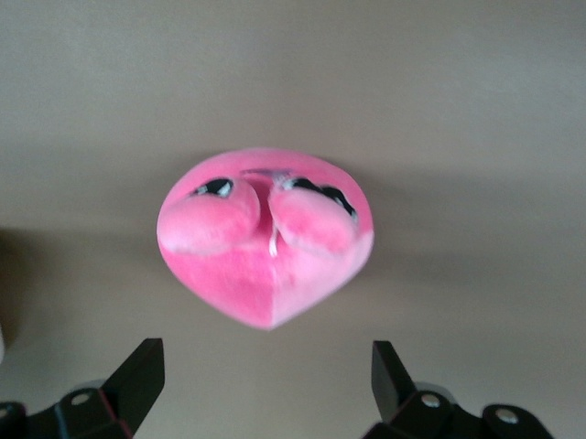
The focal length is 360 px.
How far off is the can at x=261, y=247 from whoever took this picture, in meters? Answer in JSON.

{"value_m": null}

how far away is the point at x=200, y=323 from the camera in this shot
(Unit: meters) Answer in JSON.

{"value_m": 0.413}

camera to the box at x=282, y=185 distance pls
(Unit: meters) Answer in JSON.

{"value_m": null}

